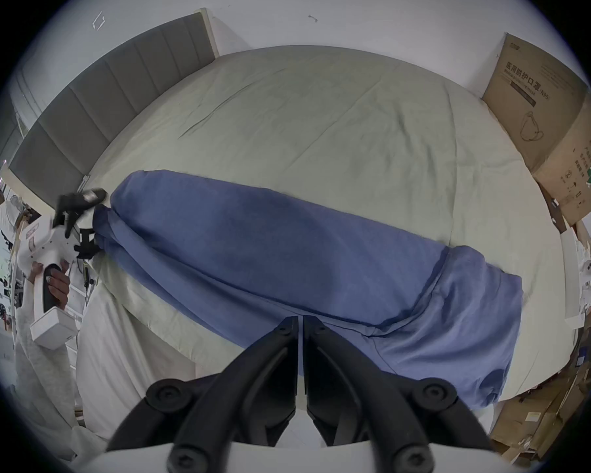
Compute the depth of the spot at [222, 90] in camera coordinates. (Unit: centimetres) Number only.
38.0
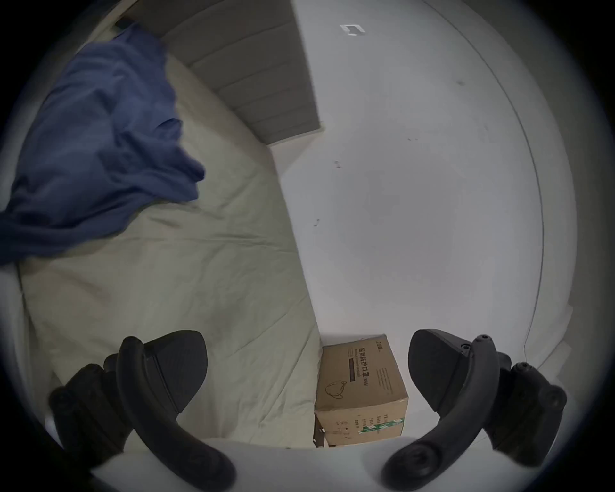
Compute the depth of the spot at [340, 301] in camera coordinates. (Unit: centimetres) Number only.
119.8
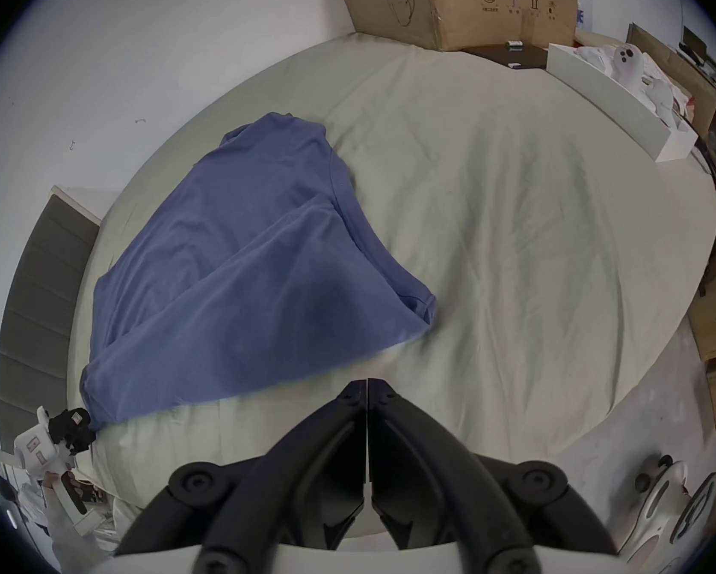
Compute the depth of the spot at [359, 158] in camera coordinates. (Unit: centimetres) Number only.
24.1
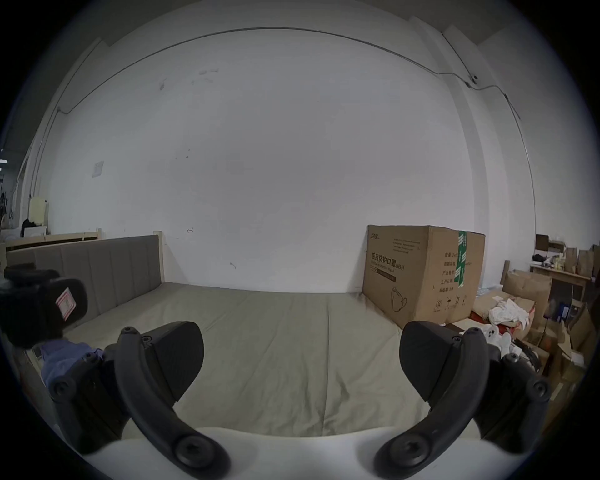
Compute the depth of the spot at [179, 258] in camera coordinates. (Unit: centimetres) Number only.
109.8
